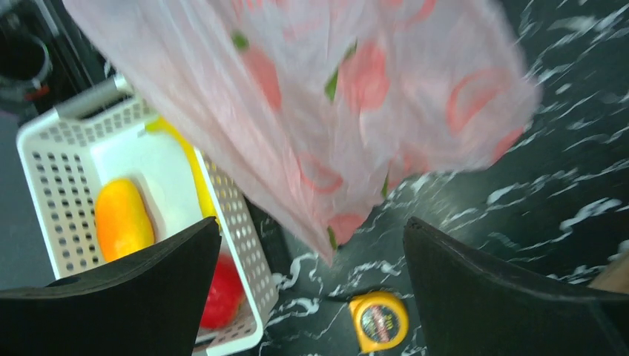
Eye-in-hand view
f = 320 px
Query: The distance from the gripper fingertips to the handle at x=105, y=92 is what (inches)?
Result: 11.8
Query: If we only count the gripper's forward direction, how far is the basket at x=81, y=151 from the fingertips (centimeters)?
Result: 21.9
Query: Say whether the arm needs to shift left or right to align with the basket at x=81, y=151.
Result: left
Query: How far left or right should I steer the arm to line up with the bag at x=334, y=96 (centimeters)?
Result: right by 3.1
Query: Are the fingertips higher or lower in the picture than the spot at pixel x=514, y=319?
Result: higher
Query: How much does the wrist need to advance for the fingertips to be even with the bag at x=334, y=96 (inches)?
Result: 7.8
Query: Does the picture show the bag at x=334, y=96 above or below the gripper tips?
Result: above
